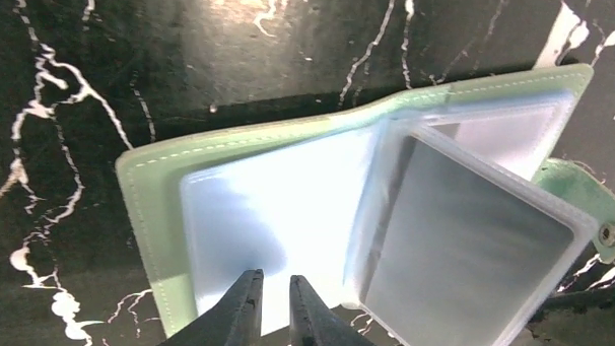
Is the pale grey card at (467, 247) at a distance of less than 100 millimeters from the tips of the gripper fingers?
yes
